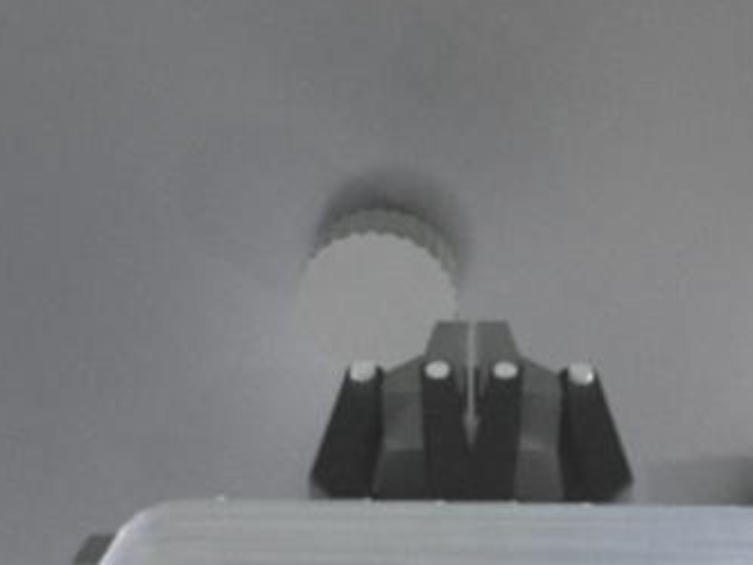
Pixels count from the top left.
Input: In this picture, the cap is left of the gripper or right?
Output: It's left for the cap.
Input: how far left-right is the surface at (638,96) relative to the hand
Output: I'd say 0.055 metres to the right.
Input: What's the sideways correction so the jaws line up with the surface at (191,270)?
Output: Maybe 0.106 metres to the left.
